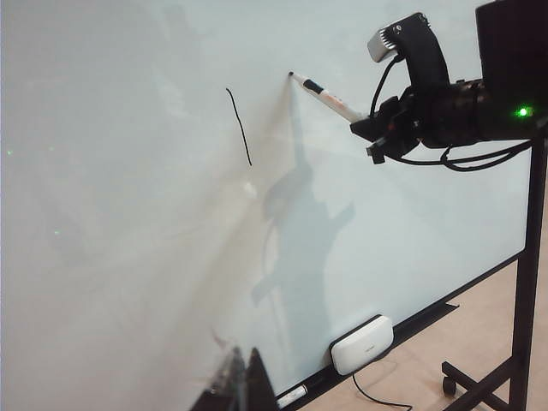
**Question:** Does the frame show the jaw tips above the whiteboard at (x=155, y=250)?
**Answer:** No.

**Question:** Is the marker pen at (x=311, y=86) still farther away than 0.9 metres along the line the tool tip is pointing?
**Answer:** No

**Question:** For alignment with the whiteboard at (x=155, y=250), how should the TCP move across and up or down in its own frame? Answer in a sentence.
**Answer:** The gripper should go 0.154 metres to the left and 0.209 metres down.

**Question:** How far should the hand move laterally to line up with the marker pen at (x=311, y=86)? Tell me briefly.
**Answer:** Close to 0.043 metres to the right.

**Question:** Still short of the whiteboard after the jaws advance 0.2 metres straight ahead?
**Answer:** Yes

